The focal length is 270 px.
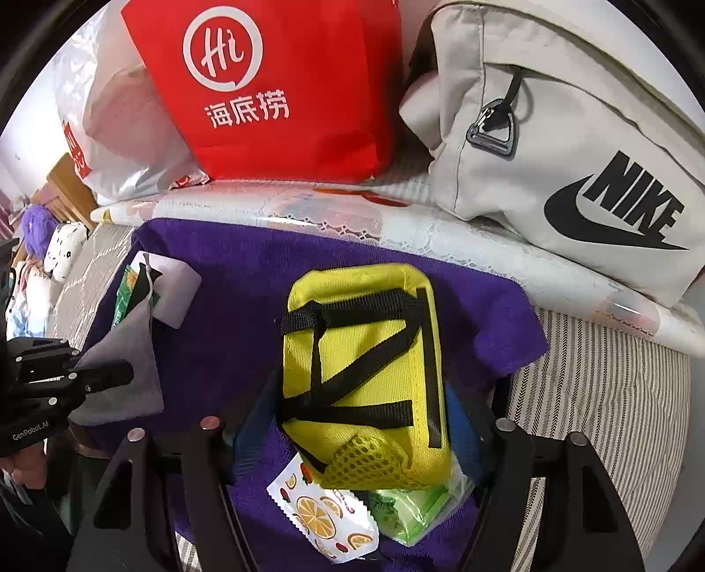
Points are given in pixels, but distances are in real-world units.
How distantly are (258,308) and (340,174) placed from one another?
13.5 cm

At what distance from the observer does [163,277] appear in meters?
0.169

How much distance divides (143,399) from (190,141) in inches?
10.53

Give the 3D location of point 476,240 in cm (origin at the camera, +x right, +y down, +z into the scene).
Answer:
(7.4, -3.7, 15.6)

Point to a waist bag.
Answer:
(573, 145)

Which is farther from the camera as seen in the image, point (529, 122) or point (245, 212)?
point (245, 212)

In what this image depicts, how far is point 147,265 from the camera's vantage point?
0.167 metres

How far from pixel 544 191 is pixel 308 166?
0.627 feet

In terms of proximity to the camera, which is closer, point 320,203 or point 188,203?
point 320,203

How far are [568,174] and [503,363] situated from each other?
0.397 ft

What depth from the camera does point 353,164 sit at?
212 millimetres

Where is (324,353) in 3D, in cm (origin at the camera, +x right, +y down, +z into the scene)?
(-1.5, 2.4, 11.6)

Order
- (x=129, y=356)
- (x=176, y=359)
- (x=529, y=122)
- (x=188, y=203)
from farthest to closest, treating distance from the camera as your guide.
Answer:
(x=188, y=203) > (x=176, y=359) > (x=129, y=356) > (x=529, y=122)

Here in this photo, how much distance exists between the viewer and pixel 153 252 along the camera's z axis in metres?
0.205

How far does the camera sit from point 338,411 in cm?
10.3

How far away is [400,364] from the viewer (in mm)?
108

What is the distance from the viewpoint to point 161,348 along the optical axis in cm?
17.9

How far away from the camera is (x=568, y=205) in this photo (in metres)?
0.126
